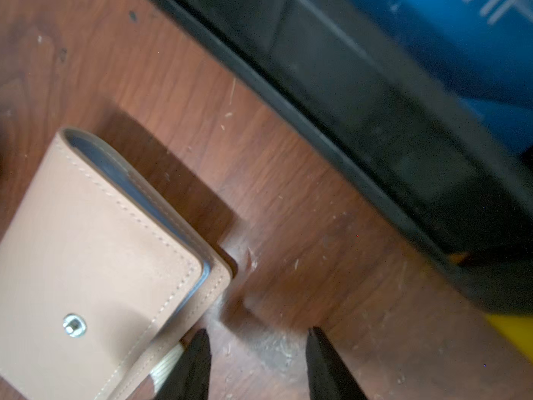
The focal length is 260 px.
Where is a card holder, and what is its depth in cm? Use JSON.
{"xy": [102, 279], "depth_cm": 9.3}
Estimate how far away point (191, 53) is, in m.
0.092
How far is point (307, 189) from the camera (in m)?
0.092
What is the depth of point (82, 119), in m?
0.104
